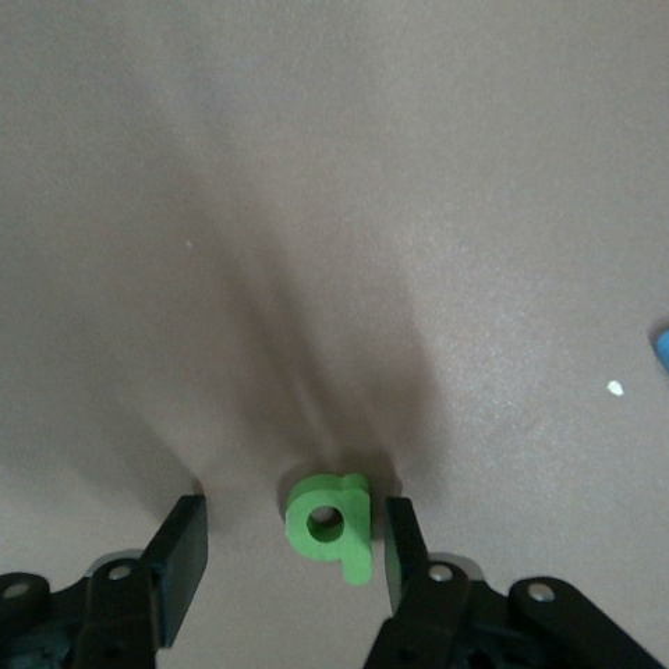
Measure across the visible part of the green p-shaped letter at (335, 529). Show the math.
Physical size: about 2.3 cm
Edge pixels: (286, 529), (370, 529)
Size in pixels = 370 - 286 = 84 px
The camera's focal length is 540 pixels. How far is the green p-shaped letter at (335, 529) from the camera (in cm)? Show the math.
Distance = focal length * physical size / size in pixels = 540 * 2.3 / 84 = 14.8 cm
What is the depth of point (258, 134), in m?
0.127
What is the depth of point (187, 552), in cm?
14.0
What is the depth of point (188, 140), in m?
0.128
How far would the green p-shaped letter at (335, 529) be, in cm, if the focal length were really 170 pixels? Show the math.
Distance = focal length * physical size / size in pixels = 170 * 2.3 / 84 = 4.7 cm
